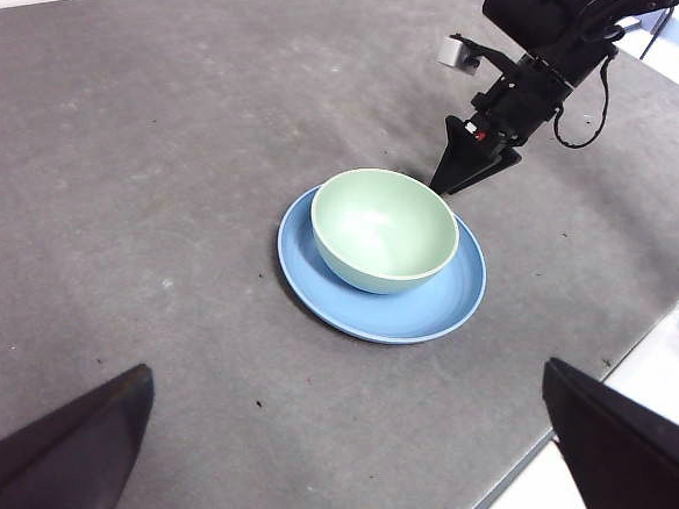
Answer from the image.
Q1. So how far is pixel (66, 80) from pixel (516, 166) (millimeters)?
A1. 542

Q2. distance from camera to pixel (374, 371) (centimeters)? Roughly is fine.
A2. 44

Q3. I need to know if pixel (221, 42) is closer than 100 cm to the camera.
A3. yes

